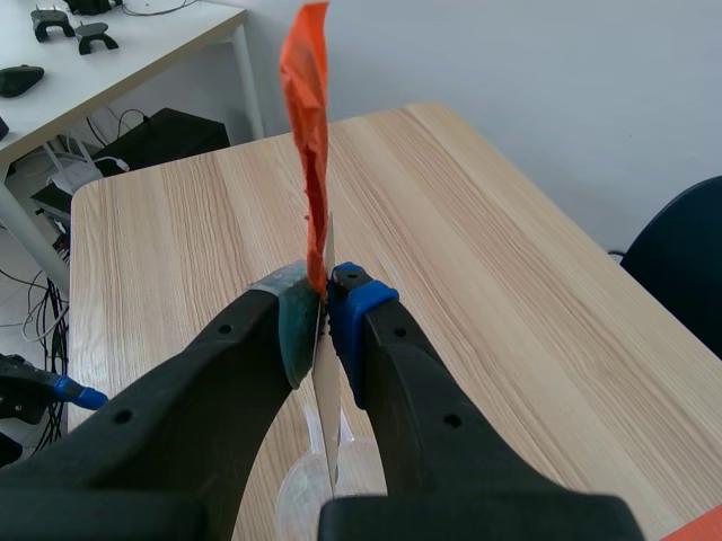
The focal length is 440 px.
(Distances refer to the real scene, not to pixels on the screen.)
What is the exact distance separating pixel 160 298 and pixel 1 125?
0.509 metres

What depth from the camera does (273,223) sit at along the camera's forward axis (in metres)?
0.581

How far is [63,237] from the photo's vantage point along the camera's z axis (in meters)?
1.071

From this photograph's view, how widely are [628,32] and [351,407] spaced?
785mm

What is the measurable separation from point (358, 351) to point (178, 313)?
0.442 m

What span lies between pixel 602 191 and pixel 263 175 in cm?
74.4

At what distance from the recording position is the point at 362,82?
1108mm

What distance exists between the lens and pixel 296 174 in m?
0.647

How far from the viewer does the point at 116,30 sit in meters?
1.001

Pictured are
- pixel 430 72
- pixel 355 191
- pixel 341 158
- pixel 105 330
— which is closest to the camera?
pixel 105 330

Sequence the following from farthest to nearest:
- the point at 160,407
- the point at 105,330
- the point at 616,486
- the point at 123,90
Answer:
1. the point at 123,90
2. the point at 105,330
3. the point at 616,486
4. the point at 160,407

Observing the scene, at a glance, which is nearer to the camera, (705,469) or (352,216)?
(705,469)

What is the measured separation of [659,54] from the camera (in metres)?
0.748

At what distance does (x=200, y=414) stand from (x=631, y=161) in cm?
102.4

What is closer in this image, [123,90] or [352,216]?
[352,216]

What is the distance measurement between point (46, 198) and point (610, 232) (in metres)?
1.328

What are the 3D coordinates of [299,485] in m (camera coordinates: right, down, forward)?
(-0.047, 0.150, 0.303)

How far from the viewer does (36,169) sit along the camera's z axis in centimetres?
190.3

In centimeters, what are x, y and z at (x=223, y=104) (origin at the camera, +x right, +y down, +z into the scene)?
(-42.1, -47.9, 128.0)

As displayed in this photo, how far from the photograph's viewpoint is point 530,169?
3.362 ft

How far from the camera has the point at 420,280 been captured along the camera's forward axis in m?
0.519

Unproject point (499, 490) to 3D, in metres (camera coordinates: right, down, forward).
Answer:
(0.017, 0.028, 0.056)

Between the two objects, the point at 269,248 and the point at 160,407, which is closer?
the point at 160,407
